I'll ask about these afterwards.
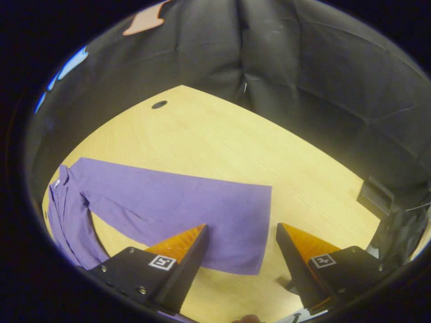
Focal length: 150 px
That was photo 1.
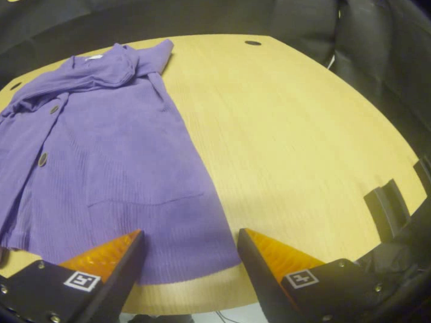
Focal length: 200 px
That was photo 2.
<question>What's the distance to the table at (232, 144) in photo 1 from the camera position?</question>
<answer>about 21.6 centimeters</answer>
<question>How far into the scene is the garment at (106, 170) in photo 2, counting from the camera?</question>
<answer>about 16.5 centimeters</answer>
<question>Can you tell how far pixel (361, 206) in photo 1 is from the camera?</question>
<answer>about 10.6 centimeters</answer>
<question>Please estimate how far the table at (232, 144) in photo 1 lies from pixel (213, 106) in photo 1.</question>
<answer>about 15.2 centimeters</answer>
